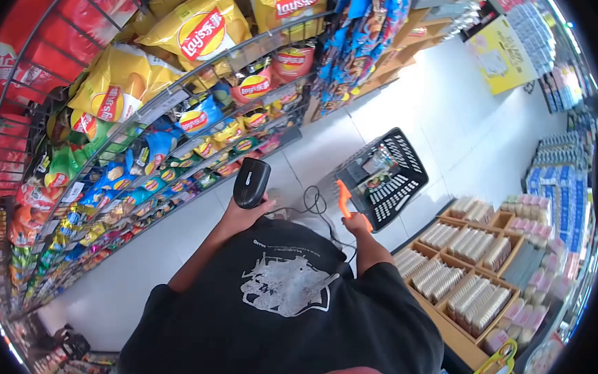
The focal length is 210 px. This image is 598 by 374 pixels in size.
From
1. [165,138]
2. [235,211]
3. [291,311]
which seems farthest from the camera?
[165,138]

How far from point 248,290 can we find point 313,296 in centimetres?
9.3

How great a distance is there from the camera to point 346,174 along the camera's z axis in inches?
57.13

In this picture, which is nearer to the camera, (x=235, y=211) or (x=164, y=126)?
(x=235, y=211)

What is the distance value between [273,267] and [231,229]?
5.31 inches

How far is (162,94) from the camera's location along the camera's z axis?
10.41 inches

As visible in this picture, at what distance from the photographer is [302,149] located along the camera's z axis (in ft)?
4.798

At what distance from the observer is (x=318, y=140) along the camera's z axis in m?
1.486

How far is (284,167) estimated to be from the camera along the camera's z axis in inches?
57.79

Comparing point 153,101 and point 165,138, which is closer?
point 153,101

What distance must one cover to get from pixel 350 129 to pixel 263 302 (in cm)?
150.8

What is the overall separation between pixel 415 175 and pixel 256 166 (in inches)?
42.50

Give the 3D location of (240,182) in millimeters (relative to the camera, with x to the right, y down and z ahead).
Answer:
(-116, -9, 408)

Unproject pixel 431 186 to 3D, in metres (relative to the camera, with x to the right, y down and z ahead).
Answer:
(1.178, 0.006, 1.610)

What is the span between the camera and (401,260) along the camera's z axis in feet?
4.429

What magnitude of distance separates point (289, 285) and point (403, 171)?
1289 mm

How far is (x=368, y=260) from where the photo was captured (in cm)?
50.9

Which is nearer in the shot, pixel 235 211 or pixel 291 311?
pixel 291 311

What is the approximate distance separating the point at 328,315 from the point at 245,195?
268 millimetres

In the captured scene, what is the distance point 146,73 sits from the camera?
236mm

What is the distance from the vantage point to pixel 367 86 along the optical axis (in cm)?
142.7

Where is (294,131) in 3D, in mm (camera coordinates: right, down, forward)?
(-29, -387, 1437)

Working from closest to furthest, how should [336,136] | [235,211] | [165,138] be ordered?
[235,211]
[165,138]
[336,136]
